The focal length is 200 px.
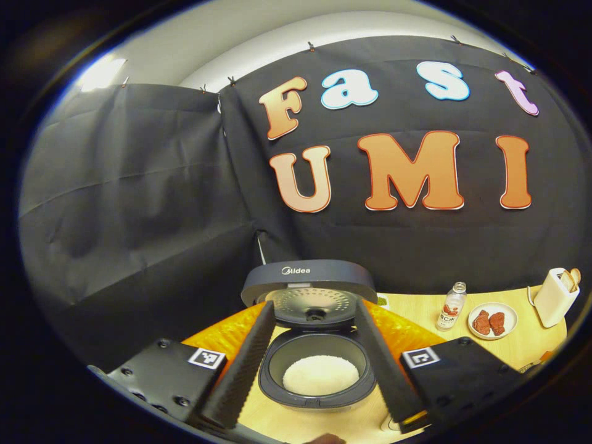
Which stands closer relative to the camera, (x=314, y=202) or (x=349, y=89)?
(x=349, y=89)

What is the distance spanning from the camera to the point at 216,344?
79mm

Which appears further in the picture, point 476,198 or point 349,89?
point 349,89

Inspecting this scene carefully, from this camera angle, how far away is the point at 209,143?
941 millimetres

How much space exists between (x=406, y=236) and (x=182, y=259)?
0.906 meters

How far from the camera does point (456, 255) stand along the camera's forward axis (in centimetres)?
53.2

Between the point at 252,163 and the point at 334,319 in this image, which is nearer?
the point at 334,319

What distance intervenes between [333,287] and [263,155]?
91.3 centimetres

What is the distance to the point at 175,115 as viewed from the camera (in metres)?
0.750

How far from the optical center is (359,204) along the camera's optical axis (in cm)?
73.5

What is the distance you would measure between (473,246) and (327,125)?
772mm

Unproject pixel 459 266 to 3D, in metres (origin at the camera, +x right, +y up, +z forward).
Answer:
(0.601, -0.186, 0.527)

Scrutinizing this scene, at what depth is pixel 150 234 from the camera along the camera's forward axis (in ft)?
2.049

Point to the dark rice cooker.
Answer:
(317,394)

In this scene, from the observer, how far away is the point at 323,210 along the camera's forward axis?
2.815 ft

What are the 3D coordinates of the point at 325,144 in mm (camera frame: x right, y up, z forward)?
(114, 356, 737)

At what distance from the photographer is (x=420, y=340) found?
0.229ft

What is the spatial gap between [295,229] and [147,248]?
72.3cm
